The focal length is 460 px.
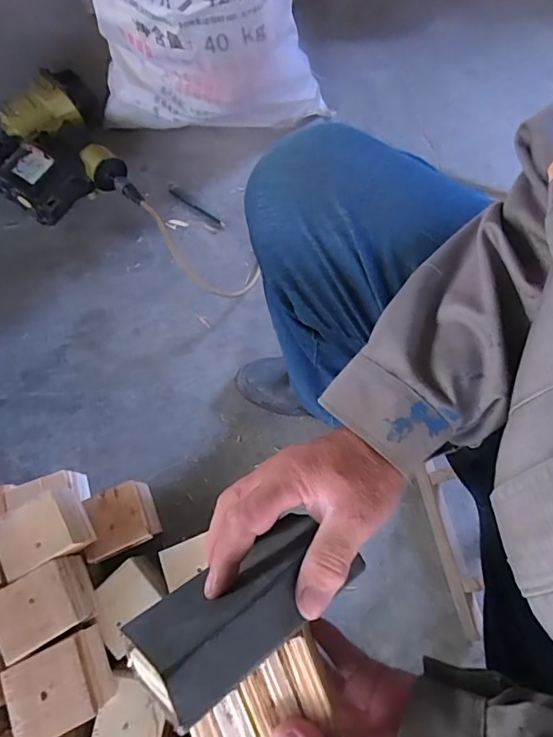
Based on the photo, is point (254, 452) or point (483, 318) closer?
point (483, 318)

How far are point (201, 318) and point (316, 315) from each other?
47.7 cm

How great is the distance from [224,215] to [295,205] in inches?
23.43

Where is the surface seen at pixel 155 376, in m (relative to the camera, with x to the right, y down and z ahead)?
(-0.214, 0.013, 0.844)

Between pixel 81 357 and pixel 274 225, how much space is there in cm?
59.9

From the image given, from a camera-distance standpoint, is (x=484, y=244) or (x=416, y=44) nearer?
(x=484, y=244)

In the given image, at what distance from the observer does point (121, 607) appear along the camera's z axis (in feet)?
2.199

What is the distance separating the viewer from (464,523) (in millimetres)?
738

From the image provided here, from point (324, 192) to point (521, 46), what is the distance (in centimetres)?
105.9

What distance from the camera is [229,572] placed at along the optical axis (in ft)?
0.929

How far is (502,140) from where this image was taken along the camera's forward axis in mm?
974

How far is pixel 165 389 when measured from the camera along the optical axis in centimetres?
83.3

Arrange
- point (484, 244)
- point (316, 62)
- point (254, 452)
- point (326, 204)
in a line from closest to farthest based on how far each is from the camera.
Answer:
point (484, 244) < point (326, 204) < point (254, 452) < point (316, 62)

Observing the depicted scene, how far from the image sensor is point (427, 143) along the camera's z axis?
39.41 inches

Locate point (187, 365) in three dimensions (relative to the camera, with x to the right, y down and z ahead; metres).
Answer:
(-0.158, -0.007, 0.851)

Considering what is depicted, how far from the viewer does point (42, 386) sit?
0.861 metres

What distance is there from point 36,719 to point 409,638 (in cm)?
49.5

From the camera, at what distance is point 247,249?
2.984 feet

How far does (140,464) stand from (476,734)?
0.624 meters

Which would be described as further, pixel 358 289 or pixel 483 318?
pixel 358 289

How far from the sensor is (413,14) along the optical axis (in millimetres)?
1058

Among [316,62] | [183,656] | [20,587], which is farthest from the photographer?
[316,62]

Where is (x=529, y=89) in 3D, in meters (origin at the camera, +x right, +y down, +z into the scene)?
(0.592, -0.651, 1.007)
